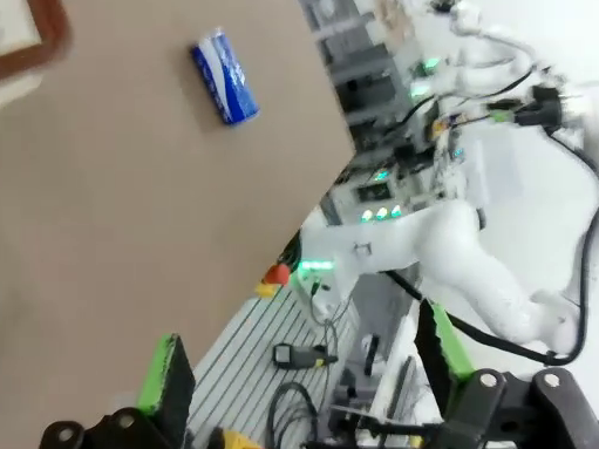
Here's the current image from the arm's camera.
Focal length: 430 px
Input: Which is closer: the can seen at (223, 76), the spot at pixel (410, 403)?
Output: The can seen at (223, 76)
Input: how far away is the spot at pixel (387, 253) from the camera in this shot
Answer in millimetres.
Output: Roughly 877 millimeters
Input: For my depth test, please say which of the spot at pixel (488, 297) and the spot at pixel (7, 13) is the farther object.
Output: The spot at pixel (488, 297)
Input: How far do you reckon the can seen at (223, 76) is from the spot at pixel (7, 13), in millimetres?
Output: Roughly 400 millimeters
